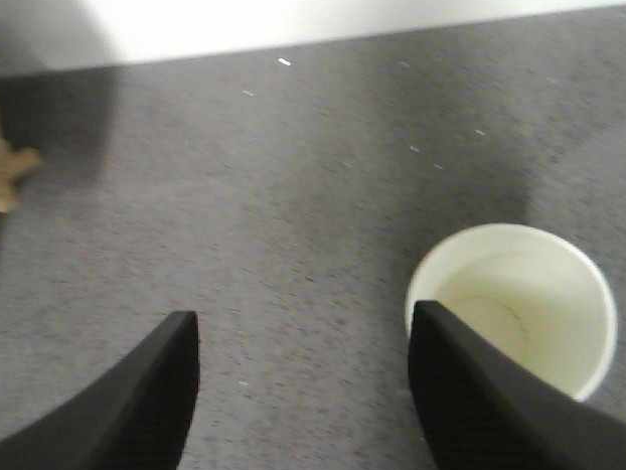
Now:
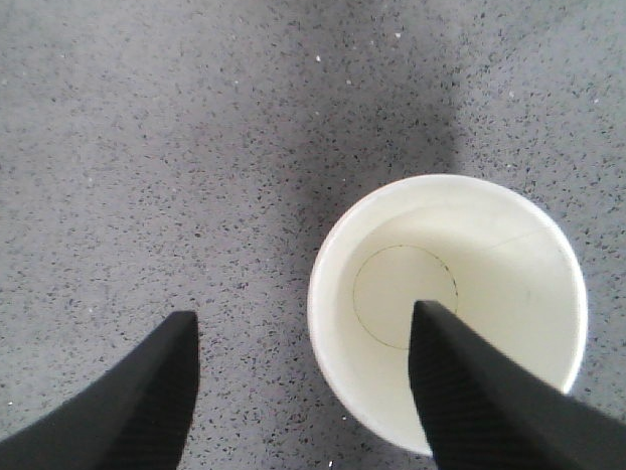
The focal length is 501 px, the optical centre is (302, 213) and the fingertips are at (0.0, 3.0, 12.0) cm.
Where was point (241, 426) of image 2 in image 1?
[335, 438]
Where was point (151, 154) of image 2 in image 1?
[278, 216]
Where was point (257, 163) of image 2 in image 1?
[360, 226]
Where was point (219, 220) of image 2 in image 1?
[327, 269]
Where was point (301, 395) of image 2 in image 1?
[388, 416]
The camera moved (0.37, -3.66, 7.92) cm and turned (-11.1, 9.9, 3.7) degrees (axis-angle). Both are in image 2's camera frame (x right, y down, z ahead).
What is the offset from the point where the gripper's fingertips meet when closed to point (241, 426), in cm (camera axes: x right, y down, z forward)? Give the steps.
Match in image 1: (335, 438)
Lens distortion: small
With the camera's turn undone = (335, 438) rotated by (11.1, -9.9, -3.7) degrees = (259, 330)
Parallax in y = 330 - 426 = -96 px
Pixels from centre = 330 - 213 = 117 px
Depth = (focal length * move down - pixels from centre * move ahead) / parallax = (501 * (-3.66) - 117 * 7.92) / (-96) = (-1833.66 - 926.64) / (-96) = -2760.3 / (-96) = 28.8 cm
Right of the camera = (x - centre x) * depth / focal length = (241 - 302) * 28.8 / 501 = -3.5 cm
Down from the camera = (y - centre y) * depth / focal length = (426 - 213) * 28.8 / 501 = 12.2 cm
Offset = (right, down, depth) - fingertips = (-3.5, 12.2, 28.8) - (0.0, 3.0, 12.0) = (-3.5, 9.2, 16.8) cm
Would the fingertips close on that exact spot? no
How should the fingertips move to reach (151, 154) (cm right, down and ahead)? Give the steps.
Match in image 1: (278, 216)
Lens distortion: small
With the camera's turn undone = (278, 216) rotated by (11.1, -9.9, -3.7) degrees = (185, 121)
Parallax in x = 185 - 151 = 34 px
Pixels from centre = 185 - 302 = -117 px
Depth = (focal length * move right - pixels from centre * move ahead) / parallax = (501 * 0.37 - (-117) * 7.92) / 34 = (185.37 - (-926.64)) / 34 = 1112.01 / 34 = 32.7 cm
Right of the camera = (x - centre x) * depth / focal length = (151 - 302) * 32.7 / 501 = -9.9 cm
Down from the camera = (y - centre y) * depth / focal length = (154 - 213) * 32.7 / 501 = -3.9 cm
Offset = (right, down, depth) - fingertips = (-9.9, -3.9, 32.7) - (0.0, 3.0, 12.0) = (-9.9, -6.9, 20.7) cm
Would the fingertips close on that exact spot? no
